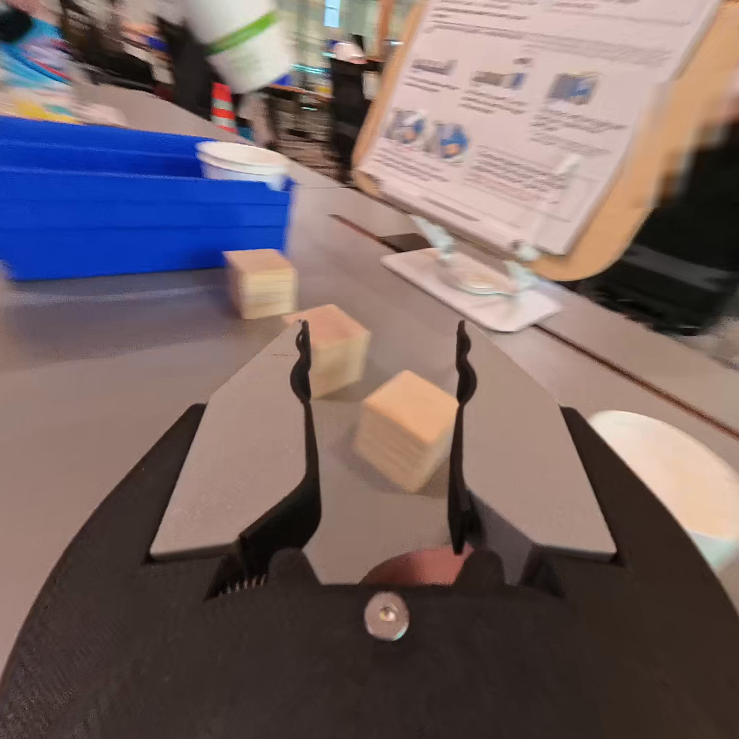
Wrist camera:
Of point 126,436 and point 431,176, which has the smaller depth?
point 126,436
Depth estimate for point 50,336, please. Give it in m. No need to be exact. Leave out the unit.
0.32
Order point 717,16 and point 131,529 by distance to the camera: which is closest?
point 131,529
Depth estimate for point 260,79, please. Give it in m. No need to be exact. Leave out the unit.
0.33
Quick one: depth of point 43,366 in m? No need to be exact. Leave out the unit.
0.29
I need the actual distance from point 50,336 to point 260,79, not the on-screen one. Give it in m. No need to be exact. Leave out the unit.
0.28
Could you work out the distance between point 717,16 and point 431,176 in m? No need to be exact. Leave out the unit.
0.25
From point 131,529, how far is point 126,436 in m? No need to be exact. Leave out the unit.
0.22
